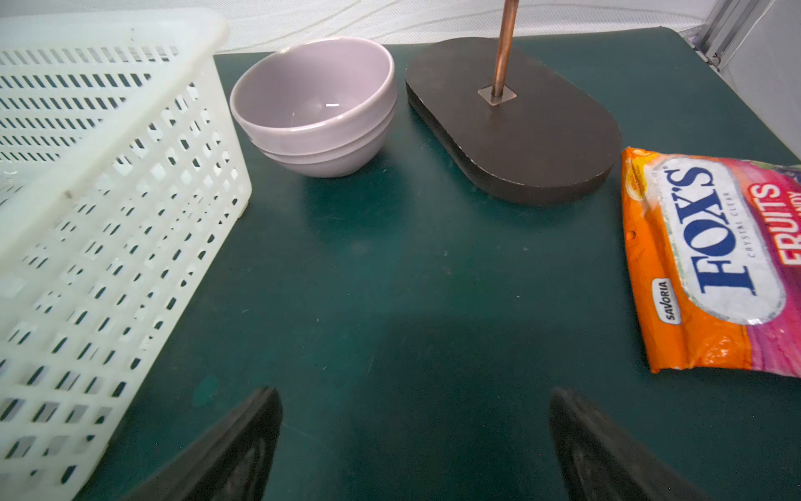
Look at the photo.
- Work out how far the gripper fingertips are from the white basket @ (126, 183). (Unit: inches)
- approx 5.8in
- Hey, is the candy bag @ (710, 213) within 6in of your fingertips right now?
- No.
